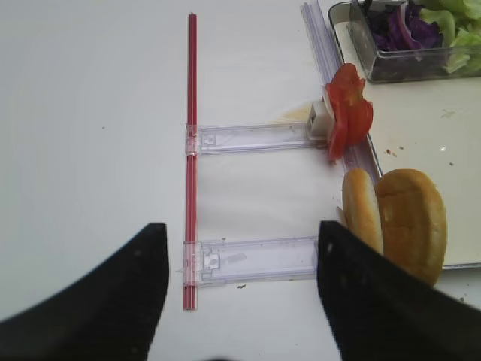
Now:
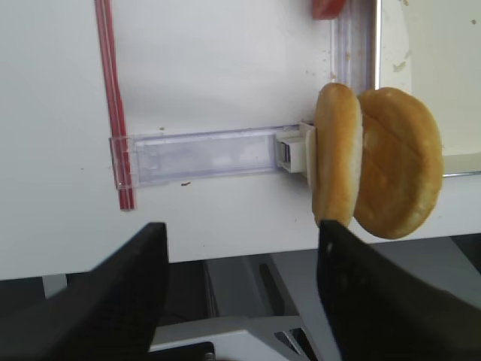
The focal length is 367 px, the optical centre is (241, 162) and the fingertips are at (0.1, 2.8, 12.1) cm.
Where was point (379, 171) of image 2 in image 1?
[400, 227]
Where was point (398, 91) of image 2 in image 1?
[397, 170]
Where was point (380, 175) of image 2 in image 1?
[402, 229]
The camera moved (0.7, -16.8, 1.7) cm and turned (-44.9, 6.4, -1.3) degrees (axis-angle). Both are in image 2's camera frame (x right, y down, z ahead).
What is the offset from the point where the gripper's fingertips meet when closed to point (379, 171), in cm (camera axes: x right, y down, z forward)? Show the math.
Same point in image 1: (400, 227)
Lens distortion: small
Without the rotation = (400, 227) rotated by (44.9, -6.4, 1.3) degrees = (379, -85)
Parallax in y = -85 - 171 = -256 px
Pixels from centre = -85 - 162 = -247 px
Depth = (focal length · move down - pixels from centre · move ahead) / parallax = (367 · (-16.8) - (-247) · 1.7) / (-256) = (-6165.6 - (-419.9)) / (-256) = -5745.7 / (-256) = 22.4 cm
Right of the camera = (x - centre x) · depth / focal length = (379 - 241) · 22.4 / 367 = 8.4 cm
Down from the camera = (y - centre y) · depth / focal length = (171 - 162) · 22.4 / 367 = 0.5 cm
From the fingertips = (right, down, depth) - fingertips = (8.4, 0.5, 22.4) - (0.1, 2.8, 12.1) = (8.3, -2.3, 10.3) cm
Between the fingers? no
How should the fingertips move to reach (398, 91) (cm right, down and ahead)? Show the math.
Same point in image 1: (397, 170)
Lens distortion: small
Without the rotation = (397, 170) rotated by (44.9, -6.4, 1.3) degrees = (399, -174)
Parallax in y = -174 - 91 = -265 px
Pixels from centre = -174 - 162 = -336 px
Depth = (focal length · move down - pixels from centre · move ahead) / parallax = (367 · (-16.8) - (-336) · 1.7) / (-265) = (-6165.6 - (-571.2)) / (-265) = -5594.4 / (-265) = 21.1 cm
Right of the camera = (x - centre x) · depth / focal length = (398 - 241) · 21.1 / 367 = 9.0 cm
Down from the camera = (y - centre y) · depth / focal length = (91 - 162) · 21.1 / 367 = -4.1 cm
From the fingertips = (right, down, depth) - fingertips = (9.0, -4.1, 21.1) - (0.1, 2.8, 12.1) = (8.9, -6.9, 9.0) cm
Between the fingers? no
